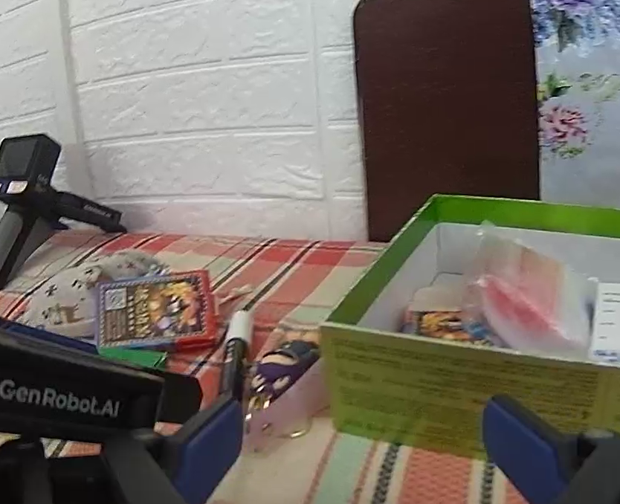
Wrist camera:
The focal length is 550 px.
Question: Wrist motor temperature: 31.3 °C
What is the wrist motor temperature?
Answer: The wrist motor temperature is 31.3 °C.

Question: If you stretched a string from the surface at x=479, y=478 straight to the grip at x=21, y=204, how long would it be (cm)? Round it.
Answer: approximately 52 cm

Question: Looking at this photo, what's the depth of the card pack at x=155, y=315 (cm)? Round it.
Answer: approximately 37 cm

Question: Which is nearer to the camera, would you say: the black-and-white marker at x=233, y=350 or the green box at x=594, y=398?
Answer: the green box

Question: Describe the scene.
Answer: An open green box holding a few items, including a clear plastic bag with something pink inside, sits on a plaid cloth. To its left are a marker, a colorful card pack, a small figure keychain and a patterned white pouch. Black gripper parts with blue pads are in the foreground, and a white brick-patterned wall is behind.

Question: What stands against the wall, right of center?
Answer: It is a dark brown panel with rounded top corners.

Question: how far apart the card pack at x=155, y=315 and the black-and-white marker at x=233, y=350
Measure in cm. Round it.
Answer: approximately 7 cm

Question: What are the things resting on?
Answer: They are resting on a surface covered with a plaid cloth.

